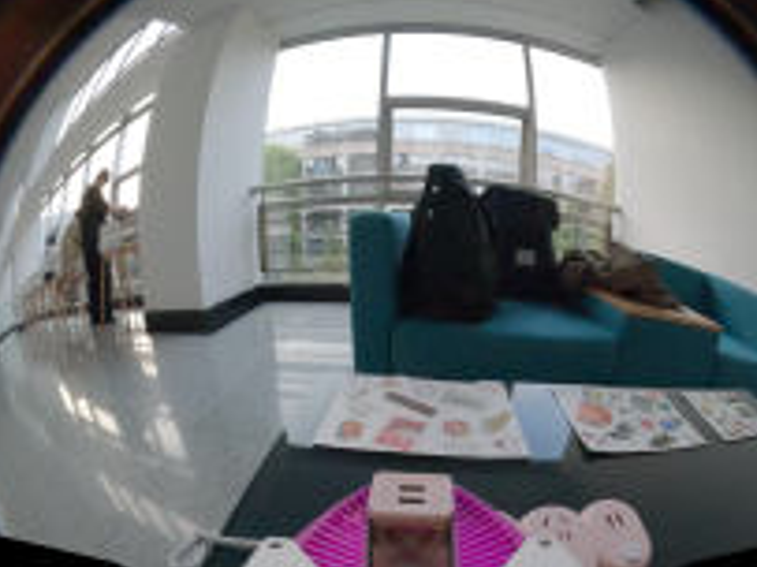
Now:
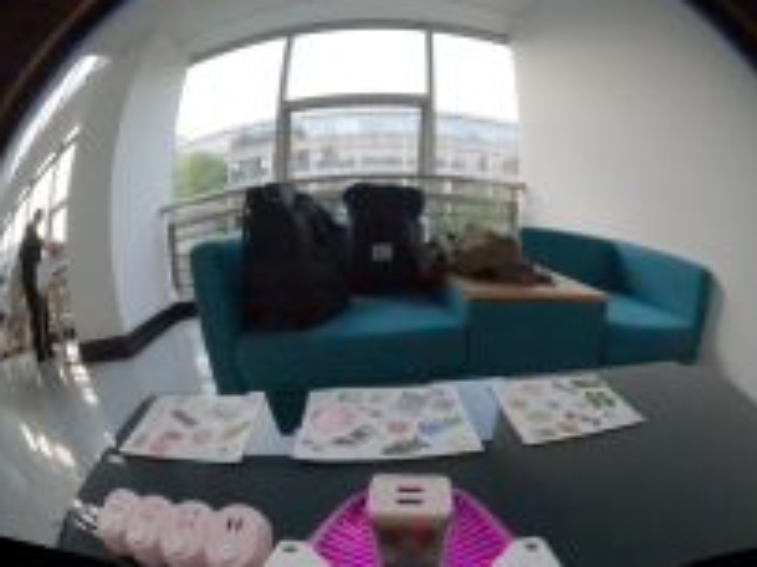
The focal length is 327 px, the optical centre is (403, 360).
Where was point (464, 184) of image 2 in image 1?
[568, 202]
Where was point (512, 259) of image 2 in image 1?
[655, 282]
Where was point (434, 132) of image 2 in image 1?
[535, 147]
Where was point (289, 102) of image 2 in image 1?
[390, 99]
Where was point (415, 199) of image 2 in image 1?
[552, 210]
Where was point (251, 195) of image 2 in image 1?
[438, 172]
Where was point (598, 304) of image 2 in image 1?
[712, 333]
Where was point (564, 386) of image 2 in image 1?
[719, 400]
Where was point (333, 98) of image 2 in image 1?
[437, 100]
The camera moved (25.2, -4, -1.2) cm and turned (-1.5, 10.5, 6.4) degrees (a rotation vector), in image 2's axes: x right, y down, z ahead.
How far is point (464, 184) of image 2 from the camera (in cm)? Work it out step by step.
Match in image 1: (568, 202)
Lens distortion: too large to triangulate
Depth: about 243.2 cm
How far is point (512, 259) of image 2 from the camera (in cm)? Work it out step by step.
Match in image 1: (655, 282)
Lens distortion: too large to triangulate
Depth: about 85.4 cm
